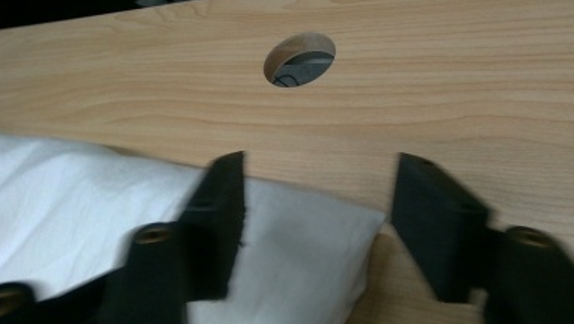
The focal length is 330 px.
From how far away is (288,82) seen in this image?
21.6 centimetres

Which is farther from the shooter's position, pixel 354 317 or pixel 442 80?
pixel 442 80

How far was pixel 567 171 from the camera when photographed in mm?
132

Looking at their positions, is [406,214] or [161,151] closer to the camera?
[406,214]

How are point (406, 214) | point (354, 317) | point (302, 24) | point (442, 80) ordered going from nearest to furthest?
point (406, 214) < point (354, 317) < point (442, 80) < point (302, 24)

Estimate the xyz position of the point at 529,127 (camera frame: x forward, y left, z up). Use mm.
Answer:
(146, -109, 16)

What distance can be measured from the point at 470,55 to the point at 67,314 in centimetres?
20.1

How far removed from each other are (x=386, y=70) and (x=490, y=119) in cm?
6.3

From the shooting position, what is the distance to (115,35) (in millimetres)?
327

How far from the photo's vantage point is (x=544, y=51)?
0.16 meters

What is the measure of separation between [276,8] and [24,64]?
1.006 feet

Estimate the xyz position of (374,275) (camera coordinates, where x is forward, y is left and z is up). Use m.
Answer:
(0.136, -0.036, -0.047)

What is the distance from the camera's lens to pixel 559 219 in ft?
0.41

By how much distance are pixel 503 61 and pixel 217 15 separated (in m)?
0.22

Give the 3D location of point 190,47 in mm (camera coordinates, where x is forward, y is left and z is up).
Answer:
(270, 80, 94)

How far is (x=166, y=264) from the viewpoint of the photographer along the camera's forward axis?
5.9cm

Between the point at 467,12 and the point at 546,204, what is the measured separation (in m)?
0.12

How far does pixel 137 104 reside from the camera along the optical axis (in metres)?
0.25

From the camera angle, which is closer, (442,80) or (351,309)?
(351,309)

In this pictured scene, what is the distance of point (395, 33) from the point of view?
7.96 inches

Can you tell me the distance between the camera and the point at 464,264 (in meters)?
0.07

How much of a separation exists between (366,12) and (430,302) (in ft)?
0.60

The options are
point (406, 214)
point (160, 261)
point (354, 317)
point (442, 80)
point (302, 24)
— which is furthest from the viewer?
point (302, 24)
